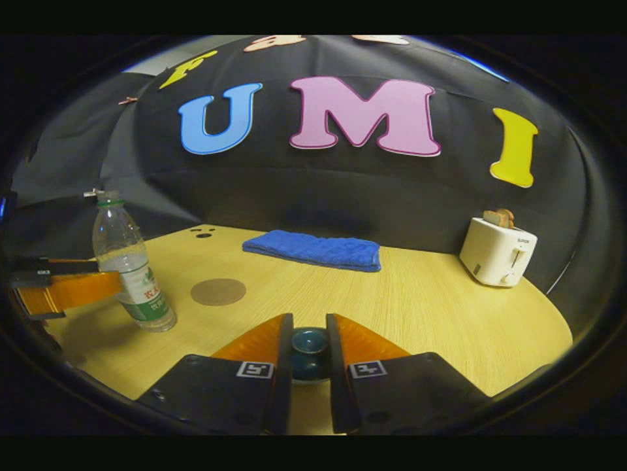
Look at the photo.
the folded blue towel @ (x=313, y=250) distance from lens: 48 centimetres
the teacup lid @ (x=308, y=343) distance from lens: 11 centimetres
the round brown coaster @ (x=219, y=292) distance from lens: 30 centimetres
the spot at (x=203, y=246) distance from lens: 49 centimetres
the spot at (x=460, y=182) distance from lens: 38 centimetres
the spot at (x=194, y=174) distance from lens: 58 centimetres
